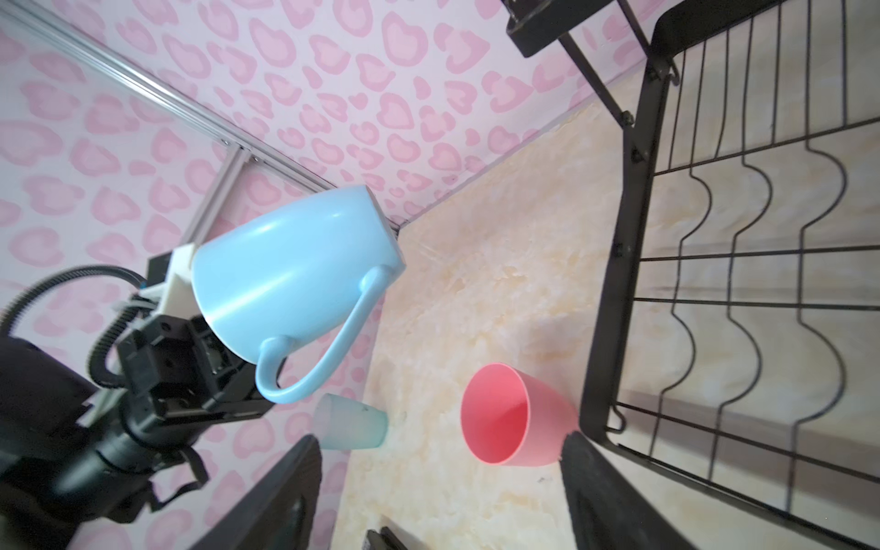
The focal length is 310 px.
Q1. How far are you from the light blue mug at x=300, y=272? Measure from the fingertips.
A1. The light blue mug at x=300, y=272 is 0.115 meters away.

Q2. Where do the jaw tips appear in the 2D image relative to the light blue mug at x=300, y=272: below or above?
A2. In the 2D image, the jaw tips are below the light blue mug at x=300, y=272.

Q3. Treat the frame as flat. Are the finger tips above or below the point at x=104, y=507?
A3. In the frame, the finger tips are above the point at x=104, y=507.

